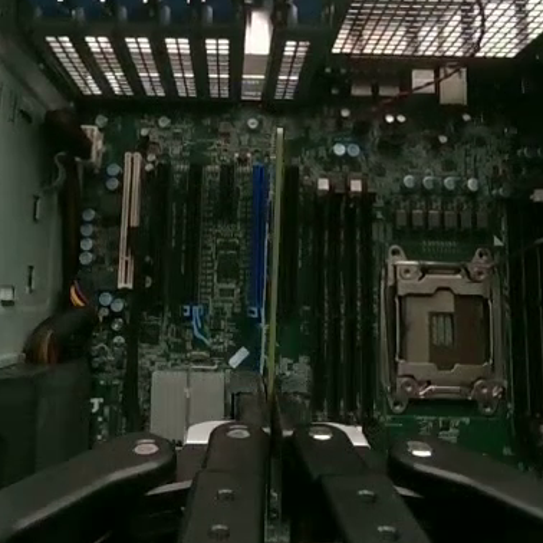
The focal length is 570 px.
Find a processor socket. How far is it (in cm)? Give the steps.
Location: (441, 338)
Endpoints: (443, 263), (443, 398)
Size in pixels = 398 - 263 = 135 px
True size ≈ 8.3 cm
Depth = focal length · true size / size in pixels = 570 · 8.3 / 135 = 35.0 cm
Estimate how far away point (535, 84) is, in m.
0.36
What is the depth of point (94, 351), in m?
0.34
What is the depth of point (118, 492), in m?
0.09
